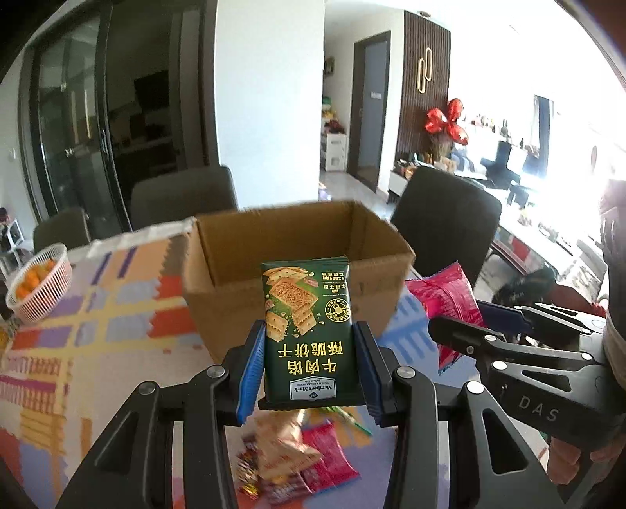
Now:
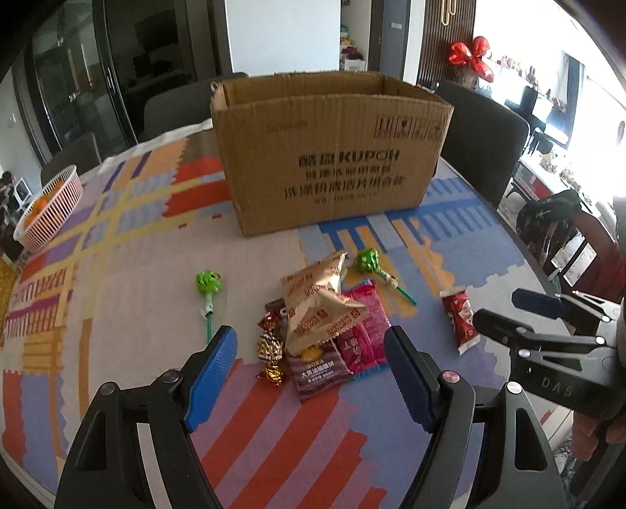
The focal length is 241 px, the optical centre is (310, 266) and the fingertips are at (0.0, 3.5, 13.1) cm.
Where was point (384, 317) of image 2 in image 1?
[340, 452]
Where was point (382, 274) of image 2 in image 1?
[341, 414]
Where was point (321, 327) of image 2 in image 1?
[285, 464]
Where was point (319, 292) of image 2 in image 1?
[281, 443]
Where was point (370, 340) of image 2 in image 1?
[327, 468]
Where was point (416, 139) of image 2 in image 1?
[377, 293]
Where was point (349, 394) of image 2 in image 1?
[311, 504]
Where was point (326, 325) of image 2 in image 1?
[289, 463]
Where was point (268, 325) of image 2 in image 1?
[244, 457]
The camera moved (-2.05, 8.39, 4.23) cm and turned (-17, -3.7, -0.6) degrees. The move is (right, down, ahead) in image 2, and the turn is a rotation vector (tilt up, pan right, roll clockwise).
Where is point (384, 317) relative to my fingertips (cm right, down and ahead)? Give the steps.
In image 1: (340, 452)
Lens distortion: too large to triangulate
Depth by eye ≈ 19.6 cm
Right of the camera ≈ 6.3 cm
Down from the camera ≈ 4.4 cm
From the fingertips = (right, down, depth) - fingertips = (6.3, 4.4, 19.6) - (0.0, 3.5, 13.1) = (6.3, 0.9, 6.5) cm
Would the fingertips close on that exact spot? no
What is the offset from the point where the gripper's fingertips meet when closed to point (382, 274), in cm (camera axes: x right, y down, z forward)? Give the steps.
In image 1: (341, 414)
Lens distortion: too large to triangulate
Depth by eye ≈ 22.9 cm
Right of the camera ≈ 7.0 cm
Down from the camera ≈ 0.8 cm
From the fingertips = (right, down, depth) - fingertips = (7.0, 0.8, 22.9) - (0.0, 3.5, 13.1) = (7.0, -2.7, 9.8) cm
Would the fingertips close on that exact spot? no
